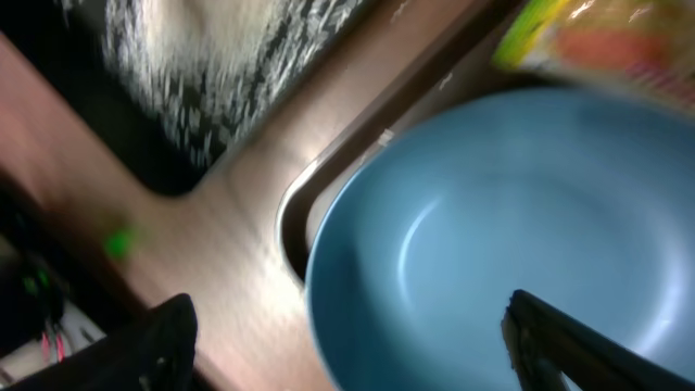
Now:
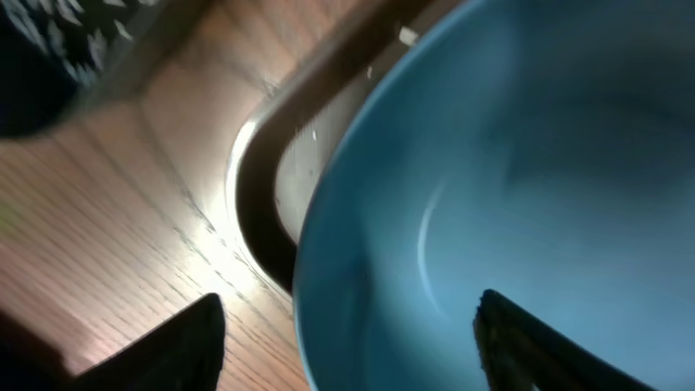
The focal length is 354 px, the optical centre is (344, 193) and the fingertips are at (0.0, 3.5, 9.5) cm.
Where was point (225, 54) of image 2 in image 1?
[278, 145]
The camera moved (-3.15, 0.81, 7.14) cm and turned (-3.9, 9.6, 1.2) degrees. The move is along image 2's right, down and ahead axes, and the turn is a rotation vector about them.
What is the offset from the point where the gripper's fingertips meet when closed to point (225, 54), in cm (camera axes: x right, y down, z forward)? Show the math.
In image 1: (278, 145)
Lens distortion: small
Without the rotation = (278, 145) rotated by (3.9, -9.6, -1.2) degrees = (211, 119)
Shift in y = 119 - 54 = 65 px
Pixels from centre = 119 - 193 = -74 px
Depth = (focal length × move down - pixels from centre × move ahead) / shift = (354 × 0.81 - (-74) × 7.14) / 65 = (286.74 - (-528.36)) / 65 = 815.1 / 65 = 12.5 cm
Right of the camera = (x - centre x) × depth / focal length = (225 - 344) × 12.5 / 354 = -4.2 cm
Down from the camera = (y - centre y) × depth / focal length = (54 - 193) × 12.5 / 354 = -4.9 cm
From the fingertips = (right, down, depth) - fingertips = (-4.2, -4.9, 12.5) - (0.0, 3.5, 9.5) = (-4.2, -8.4, 3.0) cm
Would closing now pinch that exact spot? no
